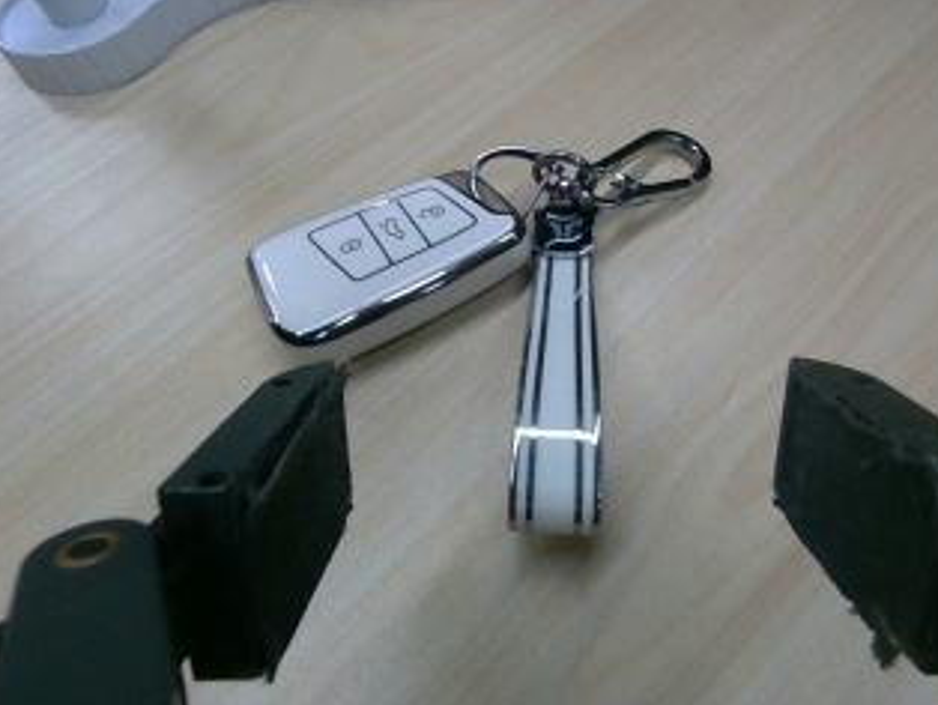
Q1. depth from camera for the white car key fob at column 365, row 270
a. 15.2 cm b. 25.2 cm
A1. a.

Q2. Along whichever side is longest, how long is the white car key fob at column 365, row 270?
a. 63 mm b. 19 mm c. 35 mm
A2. a.

